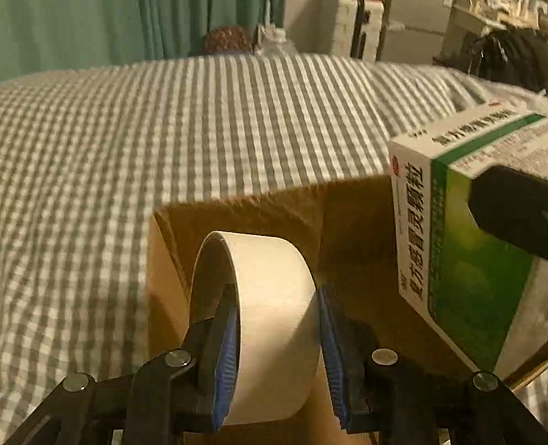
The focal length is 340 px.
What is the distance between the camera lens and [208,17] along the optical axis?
1.915 meters

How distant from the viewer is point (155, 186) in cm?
36.9

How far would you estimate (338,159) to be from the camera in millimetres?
411

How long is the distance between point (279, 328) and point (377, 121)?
1.389ft

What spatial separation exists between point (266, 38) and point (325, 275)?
1535mm

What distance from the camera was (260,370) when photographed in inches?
4.26

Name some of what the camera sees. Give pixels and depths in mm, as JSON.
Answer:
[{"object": "grey checked cover", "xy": [82, 184], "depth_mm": 363}]

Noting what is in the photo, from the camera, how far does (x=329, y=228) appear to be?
0.276 meters

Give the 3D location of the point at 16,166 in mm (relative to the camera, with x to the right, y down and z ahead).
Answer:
(-350, -72, 359)

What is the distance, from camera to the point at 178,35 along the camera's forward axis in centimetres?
194.5

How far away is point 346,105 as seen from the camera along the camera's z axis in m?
0.478

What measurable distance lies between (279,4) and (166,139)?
1906mm

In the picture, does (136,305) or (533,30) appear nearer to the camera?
(136,305)

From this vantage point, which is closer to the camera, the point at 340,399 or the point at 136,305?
the point at 340,399

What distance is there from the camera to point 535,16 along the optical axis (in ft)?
5.319

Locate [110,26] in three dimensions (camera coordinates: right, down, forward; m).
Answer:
(-0.805, -0.943, 1.313)

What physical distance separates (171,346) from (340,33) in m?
1.809

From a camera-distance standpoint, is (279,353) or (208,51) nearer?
(279,353)
